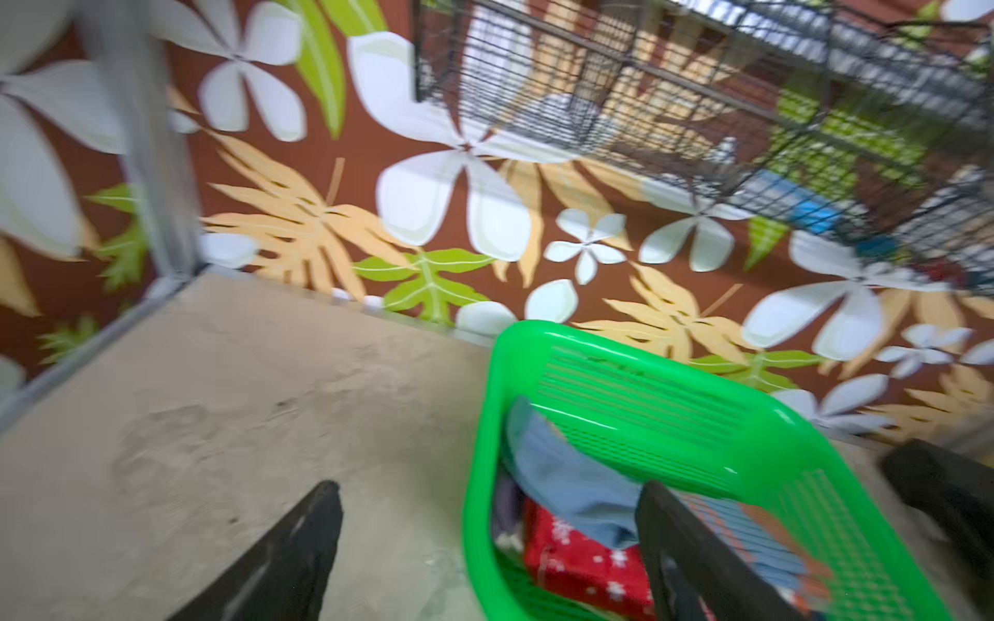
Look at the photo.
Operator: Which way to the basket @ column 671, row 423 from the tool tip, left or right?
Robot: right
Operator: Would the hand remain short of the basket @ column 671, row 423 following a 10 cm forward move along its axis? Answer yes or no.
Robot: yes
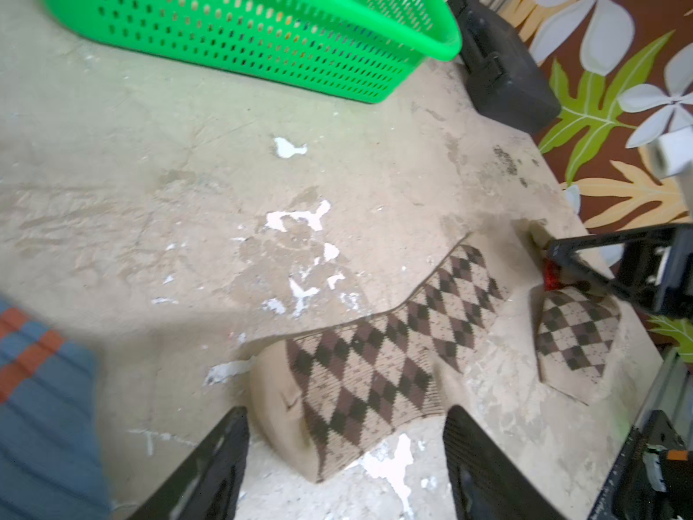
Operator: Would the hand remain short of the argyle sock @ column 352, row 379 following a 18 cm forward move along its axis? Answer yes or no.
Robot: no
